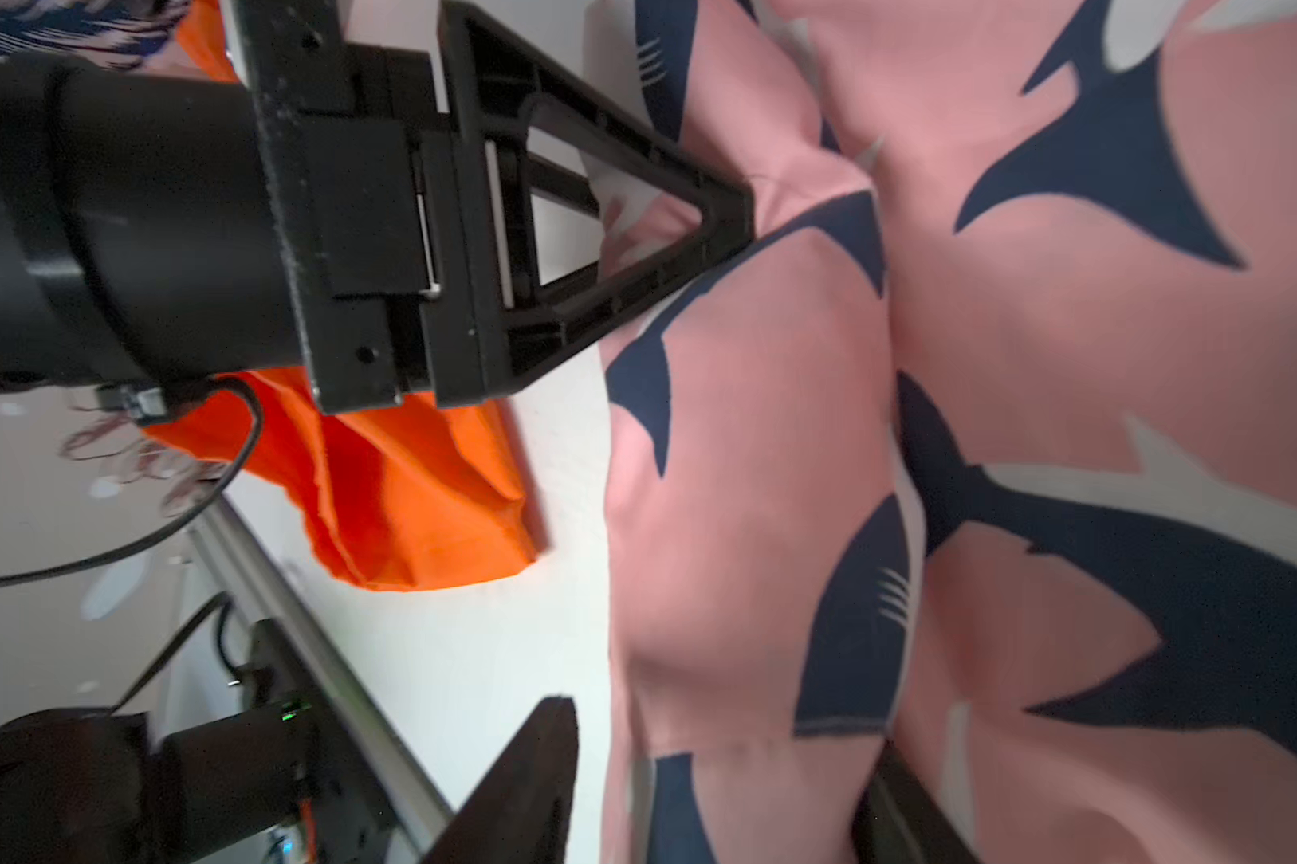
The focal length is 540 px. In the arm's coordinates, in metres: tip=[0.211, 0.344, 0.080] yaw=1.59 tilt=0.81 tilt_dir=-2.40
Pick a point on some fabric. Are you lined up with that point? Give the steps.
Fabric: pixel (1035, 477)
Going straight down, the gripper lands at: (696, 724)
Error right in the image ≈ 0.050 m
Error up in the image ≈ 0.041 m
Image right, in the arm's axes = (cos(yaw), sin(yaw)) = (cos(1.59), sin(1.59)) = (-0.019, 1.000)
Image up, in the arm's axes = (-sin(yaw), cos(yaw)) = (-1.000, -0.019)
Move = error right × image right + error up × image up = 0.050 × (-0.019, 1.000) + 0.041 × (-1.000, -0.019) = (-0.042, 0.049) m
Target = tip + move = (0.211, 0.344) + (-0.042, 0.049) = (0.169, 0.393) m
Distance to move = √((-0.042)² + 0.049²) = 0.065 m
Lined up (within 0.02 m)? 0.065 ≥ 0.02, so no
